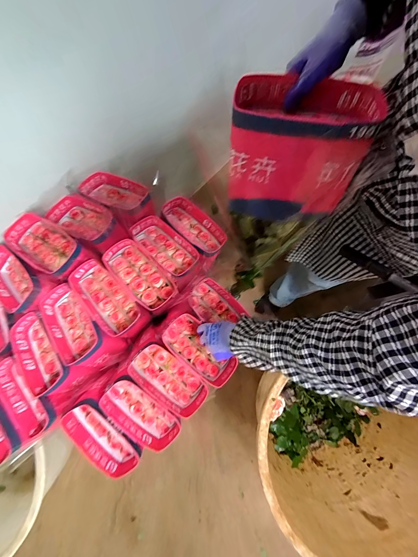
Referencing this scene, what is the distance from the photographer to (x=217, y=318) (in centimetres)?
64.3

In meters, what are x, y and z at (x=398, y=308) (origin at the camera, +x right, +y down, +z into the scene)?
(0.183, 0.029, 0.233)

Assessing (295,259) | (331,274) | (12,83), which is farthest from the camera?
(295,259)

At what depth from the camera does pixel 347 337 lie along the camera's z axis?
277mm

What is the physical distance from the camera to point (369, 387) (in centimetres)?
26.7

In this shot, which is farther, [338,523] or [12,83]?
[338,523]

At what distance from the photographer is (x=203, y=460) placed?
109.5 cm

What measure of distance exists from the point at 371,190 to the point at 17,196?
2.492ft

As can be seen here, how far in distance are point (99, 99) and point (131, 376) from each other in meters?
0.64

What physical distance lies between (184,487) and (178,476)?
5.5 centimetres

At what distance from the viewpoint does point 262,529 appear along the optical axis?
3.468ft

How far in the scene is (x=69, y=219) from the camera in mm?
713

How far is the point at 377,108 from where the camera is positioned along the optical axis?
0.33 metres

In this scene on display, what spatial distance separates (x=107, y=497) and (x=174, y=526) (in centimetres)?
31.2

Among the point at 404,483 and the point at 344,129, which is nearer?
the point at 344,129

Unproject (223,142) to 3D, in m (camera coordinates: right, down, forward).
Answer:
(0.070, -0.658, 1.164)

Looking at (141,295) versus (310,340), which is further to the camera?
(141,295)

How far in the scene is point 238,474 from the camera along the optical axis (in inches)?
43.43

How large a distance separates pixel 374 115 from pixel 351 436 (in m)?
1.29

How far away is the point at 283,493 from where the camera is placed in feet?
2.71

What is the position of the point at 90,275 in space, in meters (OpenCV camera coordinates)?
(-0.311, -0.008, 0.633)

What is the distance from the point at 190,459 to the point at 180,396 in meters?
0.70

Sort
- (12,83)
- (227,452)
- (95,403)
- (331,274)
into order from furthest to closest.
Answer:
1. (227,452)
2. (331,274)
3. (95,403)
4. (12,83)
